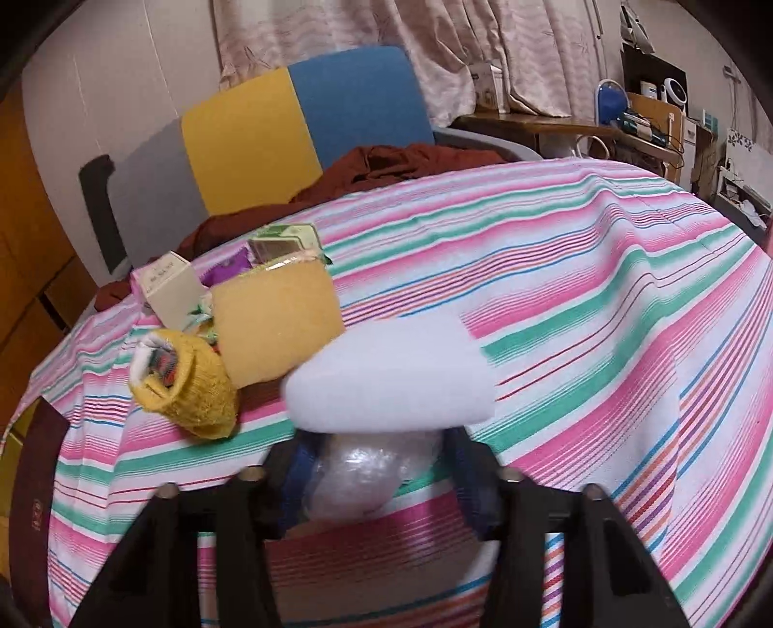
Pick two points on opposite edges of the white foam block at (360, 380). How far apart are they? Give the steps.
Actual size ≈ 5.8 cm
Edges: (283, 391), (488, 364)
Size in pixels = √((488 − 283)² + (391 − 364)²) = 207 px
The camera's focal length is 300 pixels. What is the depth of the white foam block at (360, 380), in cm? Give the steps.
Depth = focal length × actual size / size in pixels = 300 × 5.8 / 207 = 8.4 cm
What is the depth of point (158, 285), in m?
0.20
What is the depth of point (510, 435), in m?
0.12
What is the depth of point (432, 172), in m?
0.54
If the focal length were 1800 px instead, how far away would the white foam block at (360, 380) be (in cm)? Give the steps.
Depth = focal length × actual size / size in pixels = 1800 × 5.8 / 207 = 50.4 cm
